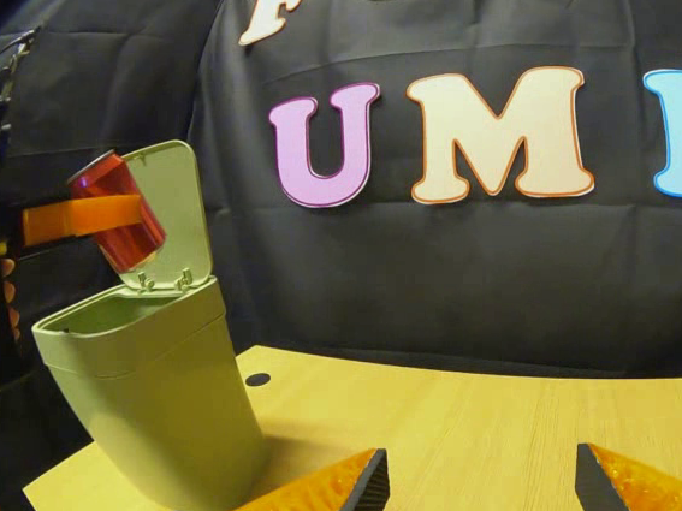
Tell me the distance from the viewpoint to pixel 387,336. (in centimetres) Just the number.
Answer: 89.7
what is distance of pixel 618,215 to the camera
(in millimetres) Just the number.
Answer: 588
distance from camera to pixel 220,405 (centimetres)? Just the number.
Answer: 43.2
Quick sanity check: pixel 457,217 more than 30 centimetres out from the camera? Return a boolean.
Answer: true
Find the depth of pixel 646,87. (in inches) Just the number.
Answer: 20.4
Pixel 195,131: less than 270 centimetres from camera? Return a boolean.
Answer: true
